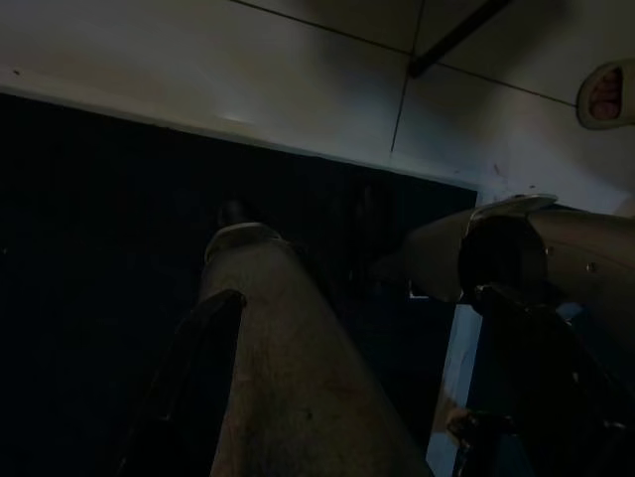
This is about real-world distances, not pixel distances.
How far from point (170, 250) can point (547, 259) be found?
498mm

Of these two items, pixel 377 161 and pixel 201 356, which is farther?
pixel 377 161

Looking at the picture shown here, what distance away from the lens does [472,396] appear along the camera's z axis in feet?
2.450

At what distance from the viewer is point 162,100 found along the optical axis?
0.572 m

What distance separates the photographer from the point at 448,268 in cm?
35.8

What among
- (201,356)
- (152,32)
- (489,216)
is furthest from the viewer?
(152,32)

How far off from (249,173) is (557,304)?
0.464 meters

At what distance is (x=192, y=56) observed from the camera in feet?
1.890

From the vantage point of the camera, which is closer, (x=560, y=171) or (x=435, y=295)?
(x=435, y=295)

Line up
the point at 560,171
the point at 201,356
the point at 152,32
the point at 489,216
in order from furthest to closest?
the point at 560,171, the point at 152,32, the point at 489,216, the point at 201,356

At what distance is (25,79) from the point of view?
0.521 metres

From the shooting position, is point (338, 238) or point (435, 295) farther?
point (338, 238)

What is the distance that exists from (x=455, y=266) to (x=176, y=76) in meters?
0.468

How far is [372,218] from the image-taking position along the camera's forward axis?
0.671 m

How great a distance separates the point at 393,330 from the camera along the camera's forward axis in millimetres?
705

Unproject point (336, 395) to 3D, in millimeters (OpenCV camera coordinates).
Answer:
(5, 45, 117)

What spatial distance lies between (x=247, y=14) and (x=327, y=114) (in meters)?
0.185

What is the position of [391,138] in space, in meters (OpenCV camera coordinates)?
(0.119, -0.166, 0.677)

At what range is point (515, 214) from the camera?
0.296 m

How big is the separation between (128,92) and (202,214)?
19.4 centimetres

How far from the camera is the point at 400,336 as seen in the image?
710 millimetres

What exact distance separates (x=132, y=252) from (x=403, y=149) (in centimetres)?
45.7

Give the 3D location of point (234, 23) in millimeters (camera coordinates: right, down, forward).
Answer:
(-125, -312, 586)
